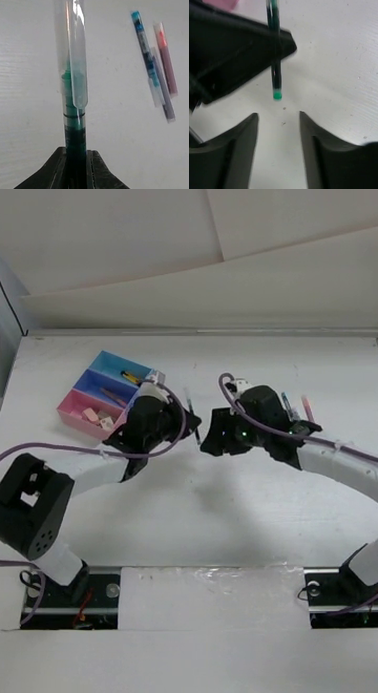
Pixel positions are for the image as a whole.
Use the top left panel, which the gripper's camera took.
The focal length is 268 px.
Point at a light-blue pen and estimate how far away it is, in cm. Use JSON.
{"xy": [144, 53], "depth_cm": 39.0}
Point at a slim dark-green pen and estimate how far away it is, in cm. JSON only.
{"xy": [75, 111], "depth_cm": 12.4}
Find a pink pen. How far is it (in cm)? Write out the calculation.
Location: (166, 60)
Opposite edges: (158, 24), (173, 96)
Size in the image = sqrt((173 - 158)^2 + (96 - 24)^2) = 74 px
Physical size ≈ 11.8 cm
Distance from the camera = focal length * physical size / size in the image = 268 * 11.8 / 74 = 42.7 cm
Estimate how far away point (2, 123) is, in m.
0.23
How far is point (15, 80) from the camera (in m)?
0.25
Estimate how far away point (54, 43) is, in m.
0.28
